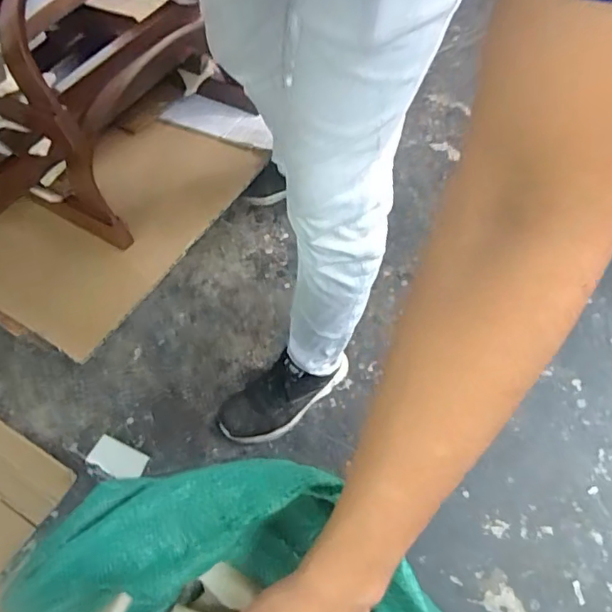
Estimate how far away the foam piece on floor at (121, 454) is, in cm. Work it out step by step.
Endpoints: (92, 447), (142, 473)
Actual size ≈ 10.9 cm
Apparent size = √((142 − 92)² + (473 − 447)²) = 56 px
Focal length ≈ 520 px
Distance from the camera = focal length × actual size ÷ apparent size = 520 × 10.9 ÷ 56 = 101.2 cm
